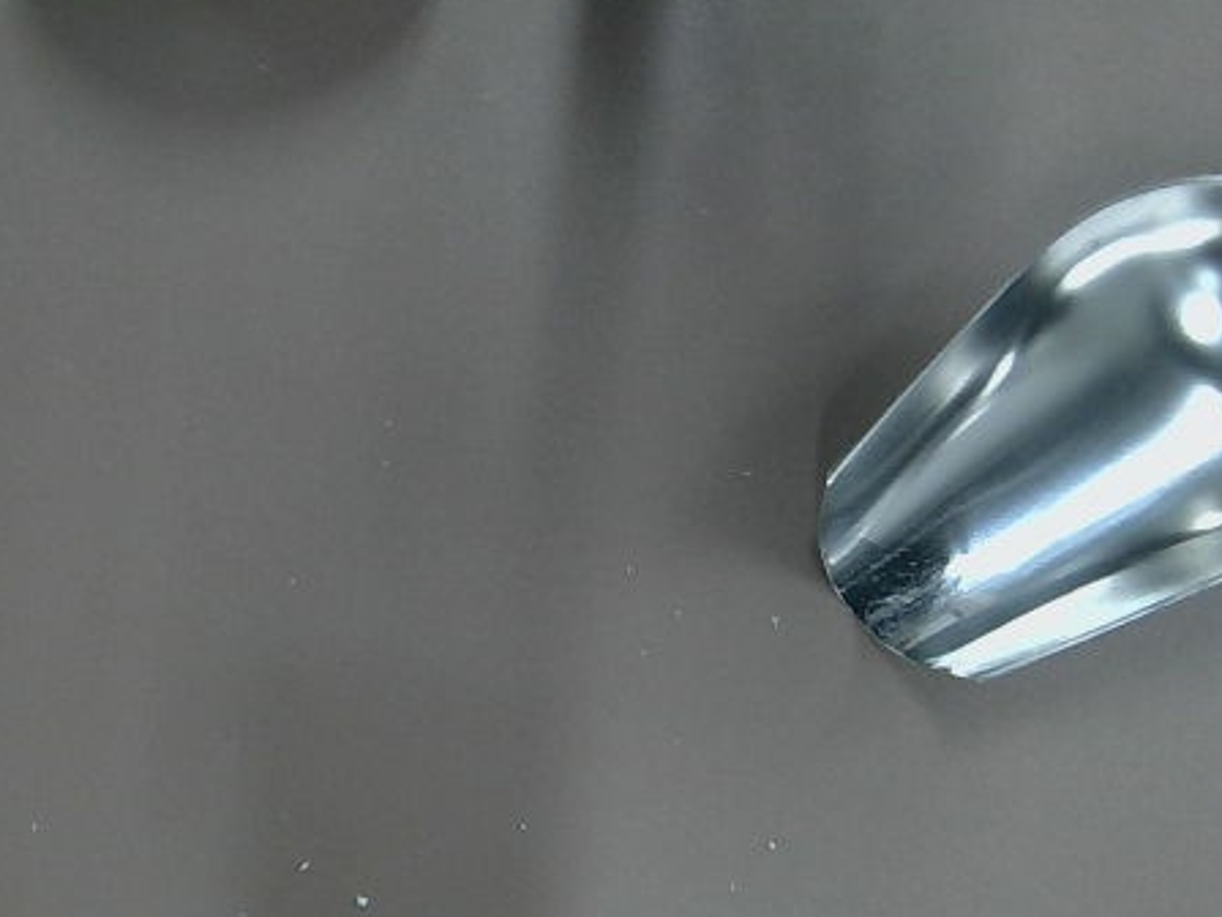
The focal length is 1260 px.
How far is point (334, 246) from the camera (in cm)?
37.7
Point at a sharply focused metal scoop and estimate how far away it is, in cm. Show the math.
Position in the image: (1155, 413)
Edges: (1046, 251), (1191, 589)
Apparent size = √((1191 − 1046)² + (589 − 251)²) = 368 px
Actual size ≈ 9.5 cm
Distance from the camera = focal length × actual size ÷ apparent size = 1260 × 9.5 ÷ 368 = 32.5 cm
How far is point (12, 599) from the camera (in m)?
0.382
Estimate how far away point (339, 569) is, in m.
0.373
